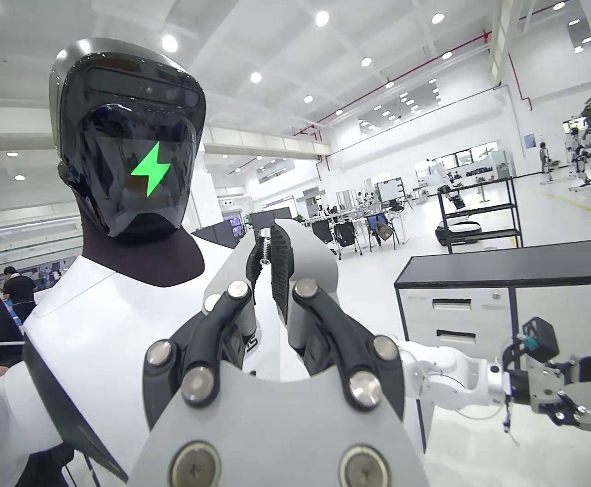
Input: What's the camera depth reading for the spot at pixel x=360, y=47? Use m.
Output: 4.36 metres
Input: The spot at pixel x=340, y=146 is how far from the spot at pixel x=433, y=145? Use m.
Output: 2.69 metres
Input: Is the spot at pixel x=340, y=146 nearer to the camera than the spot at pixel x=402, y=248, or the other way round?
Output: the spot at pixel x=402, y=248
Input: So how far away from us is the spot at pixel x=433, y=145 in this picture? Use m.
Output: 5.72 metres
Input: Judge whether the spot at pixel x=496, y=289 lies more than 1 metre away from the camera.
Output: nope
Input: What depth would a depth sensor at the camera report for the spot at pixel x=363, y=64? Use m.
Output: 4.80 metres
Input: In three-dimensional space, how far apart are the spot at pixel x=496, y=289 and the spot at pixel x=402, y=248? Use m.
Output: 3.74 metres
